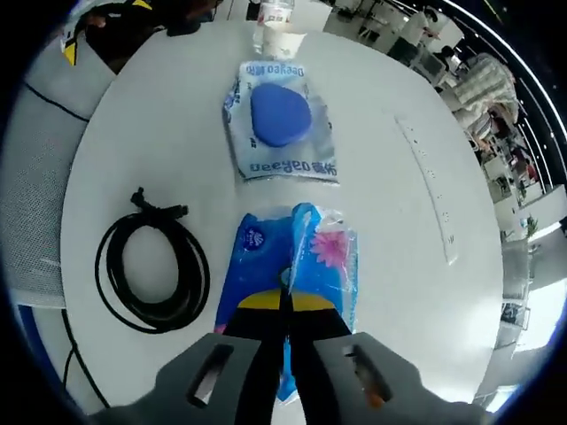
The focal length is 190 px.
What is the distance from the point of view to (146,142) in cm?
16.7

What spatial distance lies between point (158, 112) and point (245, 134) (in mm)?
136

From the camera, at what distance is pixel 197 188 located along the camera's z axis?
0.548 ft

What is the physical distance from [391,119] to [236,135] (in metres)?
0.296

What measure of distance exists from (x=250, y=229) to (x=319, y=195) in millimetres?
89

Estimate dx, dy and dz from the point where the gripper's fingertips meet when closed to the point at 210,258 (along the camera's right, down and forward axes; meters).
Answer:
(-0.078, -0.013, 0.023)

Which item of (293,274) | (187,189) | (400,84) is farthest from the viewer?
(400,84)

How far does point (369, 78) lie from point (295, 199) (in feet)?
1.289

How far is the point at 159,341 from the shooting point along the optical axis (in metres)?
0.110

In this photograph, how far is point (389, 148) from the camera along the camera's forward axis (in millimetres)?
257

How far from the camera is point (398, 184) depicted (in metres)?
0.236

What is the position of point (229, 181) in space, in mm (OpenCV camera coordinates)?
(-55, -27, 177)

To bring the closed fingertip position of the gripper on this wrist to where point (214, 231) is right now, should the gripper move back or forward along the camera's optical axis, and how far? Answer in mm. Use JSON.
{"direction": "forward", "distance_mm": 31}

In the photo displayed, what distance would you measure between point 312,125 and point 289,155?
58mm

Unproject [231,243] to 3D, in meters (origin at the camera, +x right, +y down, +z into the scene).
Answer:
(-0.048, 0.031, 0.159)

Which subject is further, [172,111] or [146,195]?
[172,111]

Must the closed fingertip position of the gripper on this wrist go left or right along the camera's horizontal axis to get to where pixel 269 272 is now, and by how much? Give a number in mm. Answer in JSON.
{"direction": "left", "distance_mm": 22}

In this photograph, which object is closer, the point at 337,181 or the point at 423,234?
the point at 337,181

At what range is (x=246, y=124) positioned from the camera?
195mm

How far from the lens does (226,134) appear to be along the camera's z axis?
19.4 cm

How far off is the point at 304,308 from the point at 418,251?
8.48 inches

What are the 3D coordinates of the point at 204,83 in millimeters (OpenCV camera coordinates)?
(-123, -188, 214)

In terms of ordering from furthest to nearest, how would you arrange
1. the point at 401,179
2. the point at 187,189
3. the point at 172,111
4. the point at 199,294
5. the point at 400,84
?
1. the point at 400,84
2. the point at 401,179
3. the point at 172,111
4. the point at 187,189
5. the point at 199,294

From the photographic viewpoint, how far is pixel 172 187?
16.1cm

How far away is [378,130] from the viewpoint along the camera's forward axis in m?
0.266

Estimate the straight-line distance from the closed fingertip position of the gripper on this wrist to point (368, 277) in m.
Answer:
0.096
